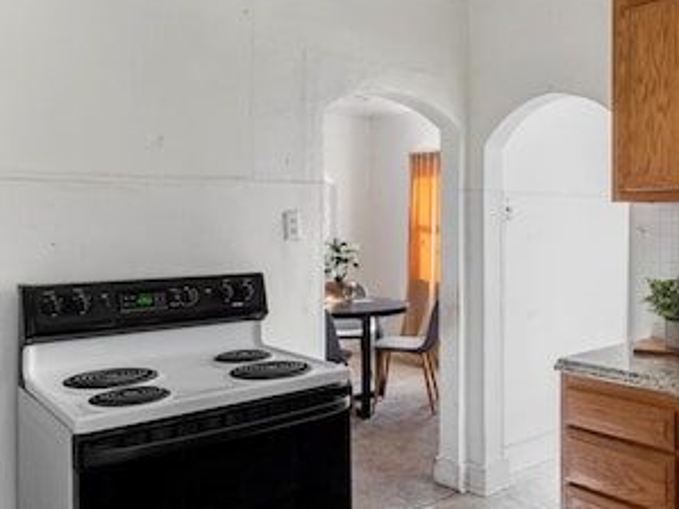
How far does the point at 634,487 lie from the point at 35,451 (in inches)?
67.3

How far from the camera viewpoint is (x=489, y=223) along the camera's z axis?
10.9ft

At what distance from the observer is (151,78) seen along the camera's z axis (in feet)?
8.33

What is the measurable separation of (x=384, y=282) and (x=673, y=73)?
5.28 metres

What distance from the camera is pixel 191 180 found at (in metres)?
2.63

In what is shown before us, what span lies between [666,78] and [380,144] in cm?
519

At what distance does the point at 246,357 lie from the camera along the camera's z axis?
242 centimetres

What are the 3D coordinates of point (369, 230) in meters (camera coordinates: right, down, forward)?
(0.34, -0.26, 7.41)

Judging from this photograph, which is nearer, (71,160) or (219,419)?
(219,419)

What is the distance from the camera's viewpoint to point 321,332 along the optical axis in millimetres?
2968

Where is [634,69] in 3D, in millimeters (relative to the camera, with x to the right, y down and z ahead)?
(1016, -638, 2262)

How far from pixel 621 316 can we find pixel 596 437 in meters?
2.11

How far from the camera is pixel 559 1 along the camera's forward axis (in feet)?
9.44

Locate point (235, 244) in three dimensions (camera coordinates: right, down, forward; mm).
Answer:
(-371, -44, 2726)

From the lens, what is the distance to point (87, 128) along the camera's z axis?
2.43 m

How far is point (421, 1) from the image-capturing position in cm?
322

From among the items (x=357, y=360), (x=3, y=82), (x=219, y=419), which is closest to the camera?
(x=219, y=419)

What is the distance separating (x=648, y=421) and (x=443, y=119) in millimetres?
1835

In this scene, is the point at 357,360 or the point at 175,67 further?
the point at 357,360

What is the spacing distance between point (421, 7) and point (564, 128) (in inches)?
40.6

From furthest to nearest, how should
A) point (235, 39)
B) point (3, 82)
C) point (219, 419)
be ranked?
point (235, 39) → point (3, 82) → point (219, 419)

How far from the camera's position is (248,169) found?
2753mm

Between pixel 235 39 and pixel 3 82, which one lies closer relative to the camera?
pixel 3 82
